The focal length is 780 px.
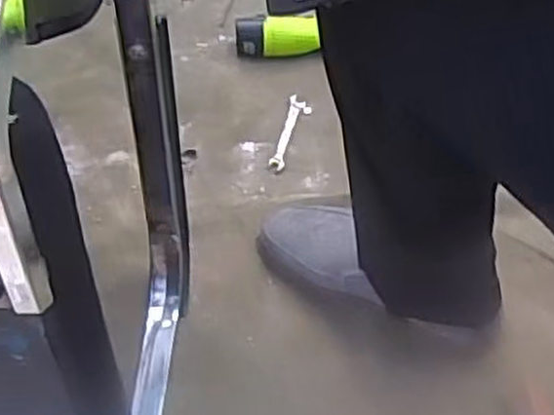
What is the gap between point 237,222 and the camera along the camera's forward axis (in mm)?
856

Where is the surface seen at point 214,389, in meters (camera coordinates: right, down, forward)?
(-0.061, 0.176, 0.754)

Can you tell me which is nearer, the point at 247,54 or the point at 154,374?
the point at 154,374

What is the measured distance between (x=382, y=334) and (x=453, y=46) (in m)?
0.36

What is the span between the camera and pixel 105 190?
877mm

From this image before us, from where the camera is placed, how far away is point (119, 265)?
0.83 m

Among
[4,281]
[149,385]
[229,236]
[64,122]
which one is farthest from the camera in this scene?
[64,122]

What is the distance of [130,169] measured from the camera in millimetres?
895

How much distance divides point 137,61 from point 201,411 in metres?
0.34

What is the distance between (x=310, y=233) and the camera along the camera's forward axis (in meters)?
0.81

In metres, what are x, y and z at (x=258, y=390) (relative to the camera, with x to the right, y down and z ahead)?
(-0.018, 0.177, 0.756)

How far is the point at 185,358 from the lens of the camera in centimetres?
76.1

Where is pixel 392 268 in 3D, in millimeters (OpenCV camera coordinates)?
(101, 53, 684)

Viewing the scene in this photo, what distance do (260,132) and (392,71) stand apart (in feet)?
1.34

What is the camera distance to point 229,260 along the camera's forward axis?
2.722ft

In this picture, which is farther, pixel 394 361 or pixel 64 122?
pixel 64 122

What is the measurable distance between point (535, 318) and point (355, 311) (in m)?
0.19

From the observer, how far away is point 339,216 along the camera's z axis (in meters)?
0.82

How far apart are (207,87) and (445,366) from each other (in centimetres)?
44.5

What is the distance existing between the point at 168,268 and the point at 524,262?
0.39 meters

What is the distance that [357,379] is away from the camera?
2.491 feet

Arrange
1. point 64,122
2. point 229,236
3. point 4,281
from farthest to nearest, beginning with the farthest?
point 64,122
point 229,236
point 4,281

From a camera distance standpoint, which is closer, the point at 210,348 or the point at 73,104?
the point at 210,348
